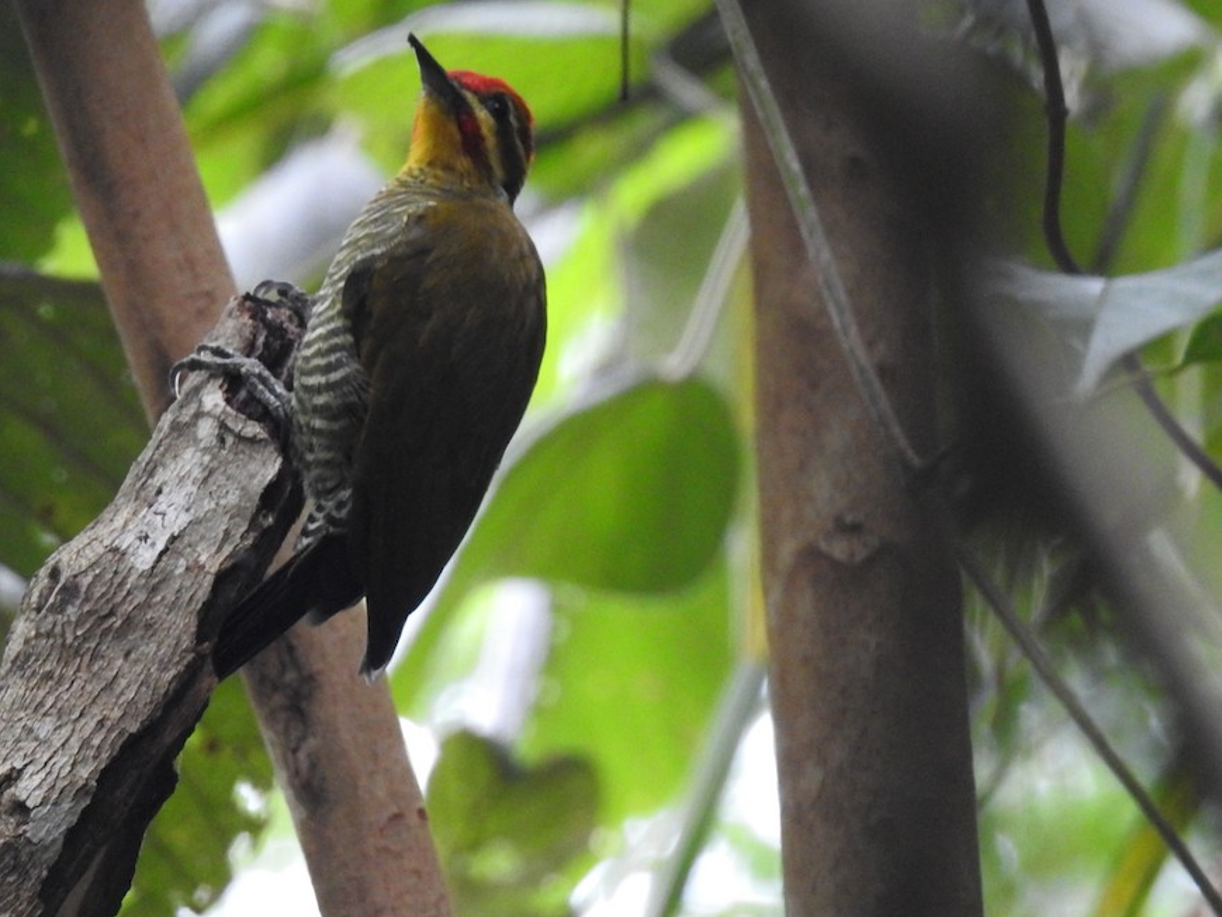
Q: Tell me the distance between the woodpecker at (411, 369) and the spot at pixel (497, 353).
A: 2.2 cm.
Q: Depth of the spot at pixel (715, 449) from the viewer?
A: 80.7 cm.
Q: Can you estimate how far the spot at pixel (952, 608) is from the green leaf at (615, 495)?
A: 33.5 cm.
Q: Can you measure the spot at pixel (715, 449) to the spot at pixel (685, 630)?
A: 25.0 cm.
